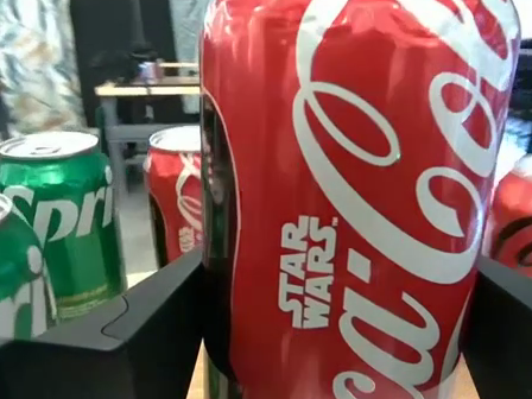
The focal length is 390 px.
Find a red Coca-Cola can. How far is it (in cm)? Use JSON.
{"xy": [367, 196], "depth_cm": 6.4}
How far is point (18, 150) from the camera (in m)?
0.222
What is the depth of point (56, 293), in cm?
24.0
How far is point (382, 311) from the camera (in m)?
0.069
